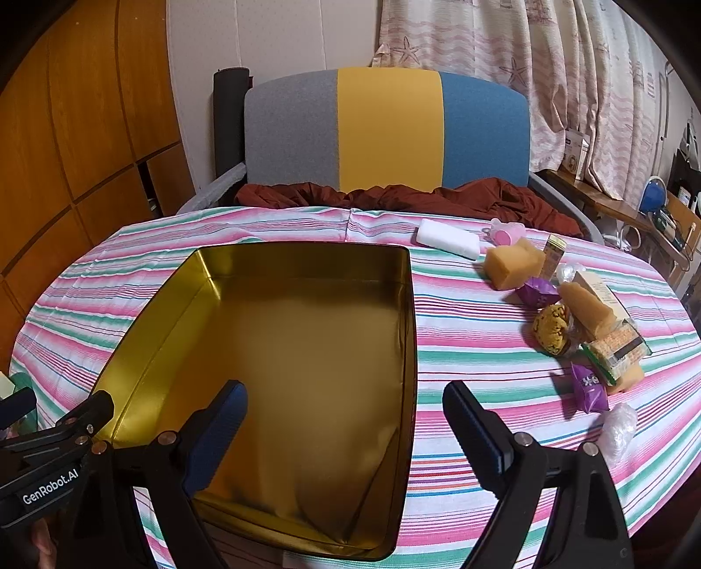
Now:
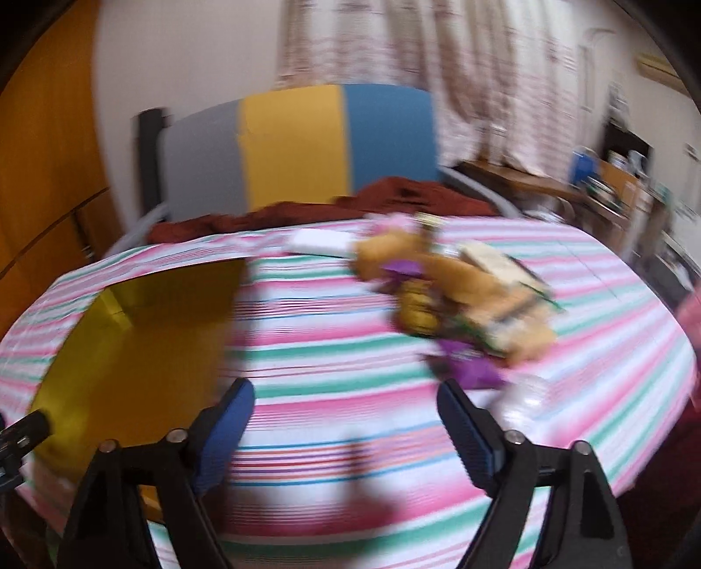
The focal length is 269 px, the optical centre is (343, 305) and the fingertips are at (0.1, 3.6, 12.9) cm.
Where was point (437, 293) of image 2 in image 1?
[570, 318]
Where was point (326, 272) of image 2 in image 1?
[457, 272]
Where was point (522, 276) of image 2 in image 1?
[621, 310]
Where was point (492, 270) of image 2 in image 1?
[604, 302]
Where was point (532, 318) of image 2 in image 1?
[632, 354]
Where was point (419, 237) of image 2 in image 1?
[543, 254]
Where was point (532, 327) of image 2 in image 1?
[633, 362]
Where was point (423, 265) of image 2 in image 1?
[557, 288]
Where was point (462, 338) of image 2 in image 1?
[582, 363]
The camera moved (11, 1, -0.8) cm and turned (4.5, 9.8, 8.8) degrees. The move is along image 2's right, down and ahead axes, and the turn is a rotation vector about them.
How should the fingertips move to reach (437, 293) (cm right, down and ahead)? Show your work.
Match in image 1: (570, 318)
Lens distortion: too large to triangulate
Depth by eye: about 24.2 cm
Right of the camera: about 8.7 cm
Down from the camera: about -1.2 cm
Offset = (right, down, depth) - fingertips = (8.7, -1.2, 24.2) - (0.1, 3.6, 12.9) = (8.6, -4.8, 11.3) cm
Would closing now pinch that exact spot? no
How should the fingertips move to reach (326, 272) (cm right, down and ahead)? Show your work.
Match in image 1: (457, 272)
Lens distortion: too large to triangulate
Depth by eye: about 36.6 cm
Right of the camera = (x - centre x) * depth / focal length = (326 - 343) * 36.6 / 269 = -2.3 cm
Down from the camera = (y - centre y) * depth / focal length = (272 - 305) * 36.6 / 269 = -4.5 cm
Offset = (right, down, depth) - fingertips = (-2.3, -4.5, 36.6) - (0.1, 3.6, 12.9) = (-2.4, -8.1, 23.7) cm
Would closing now pinch that exact spot? no
